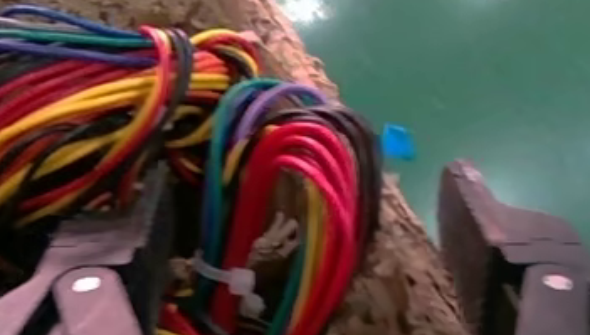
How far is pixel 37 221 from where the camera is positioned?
5.64 inches

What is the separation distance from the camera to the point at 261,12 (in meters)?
0.181

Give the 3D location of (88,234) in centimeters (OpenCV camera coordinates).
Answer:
(-3.5, 1.1, 12.3)

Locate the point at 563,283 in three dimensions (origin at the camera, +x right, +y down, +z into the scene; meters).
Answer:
(0.041, 0.018, 0.114)

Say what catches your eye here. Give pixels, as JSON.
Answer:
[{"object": "wires", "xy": [212, 214]}]

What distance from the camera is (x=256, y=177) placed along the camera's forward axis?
0.148 meters

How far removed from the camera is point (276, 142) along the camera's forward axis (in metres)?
0.146

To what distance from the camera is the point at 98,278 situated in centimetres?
11.1

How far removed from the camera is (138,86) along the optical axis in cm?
14.3

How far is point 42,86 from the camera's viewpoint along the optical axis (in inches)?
5.67

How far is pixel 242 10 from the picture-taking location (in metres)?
0.184
